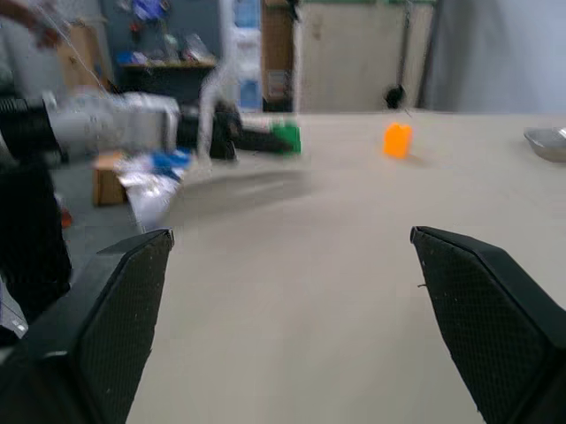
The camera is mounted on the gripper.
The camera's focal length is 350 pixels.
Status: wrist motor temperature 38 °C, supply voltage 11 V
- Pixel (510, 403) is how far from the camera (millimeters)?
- 63 mm
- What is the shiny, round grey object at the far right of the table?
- a metal bowl
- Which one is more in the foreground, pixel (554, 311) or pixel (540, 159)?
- pixel (554, 311)
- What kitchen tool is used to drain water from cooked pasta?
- a colander
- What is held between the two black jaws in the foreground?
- nothing
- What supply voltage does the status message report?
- The supply voltage is 11 V.
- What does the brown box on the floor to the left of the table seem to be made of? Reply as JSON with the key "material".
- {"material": "cardboard"}
